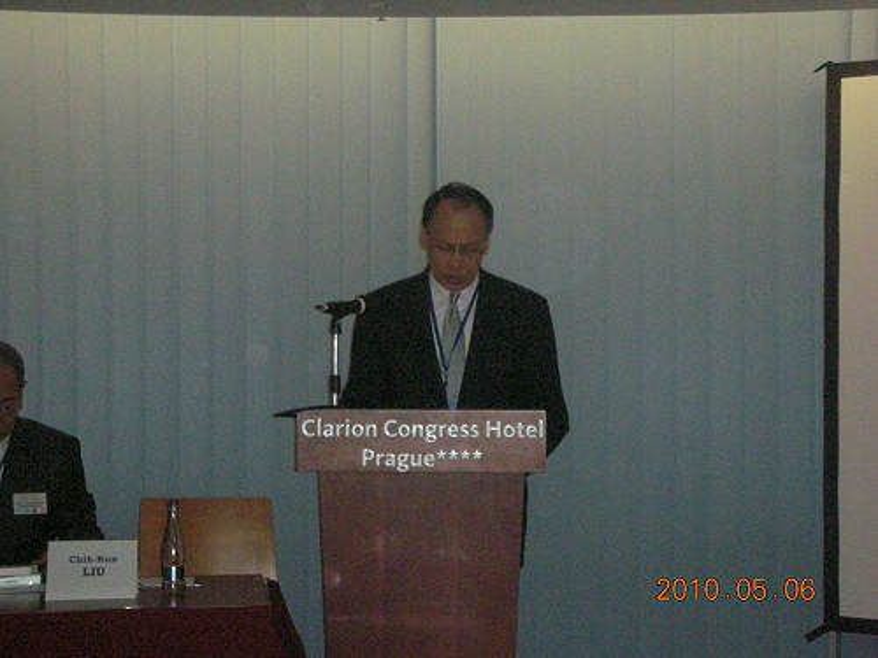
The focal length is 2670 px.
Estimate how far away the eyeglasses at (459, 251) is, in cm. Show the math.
Opposite edges: (422, 247), (488, 247)
Physical span ≈ 16.6 cm
Span in pixels = 488 − 422 = 66 px
Distance = focal length × physical span ÷ span in pixels = 2670 × 16.6 ÷ 66 = 671.5 cm
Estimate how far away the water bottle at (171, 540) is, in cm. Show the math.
Opposite edges: (173, 499), (172, 592)
Physical span ≈ 21.9 cm
Span in pixels = √((173 − 172)² + (592 − 499)²) = 93 px
Distance = focal length × physical span ÷ span in pixels = 2670 × 21.9 ÷ 93 = 628.7 cm
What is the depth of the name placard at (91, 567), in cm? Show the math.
Opposite edges: (46, 572), (138, 570)
Physical span ≈ 21.3 cm
Span in pixels = √((138 − 46)² + (572 − 570)²) = 92 px
Distance = focal length × physical span ÷ span in pixels = 2670 × 21.3 ÷ 92 = 618.2 cm
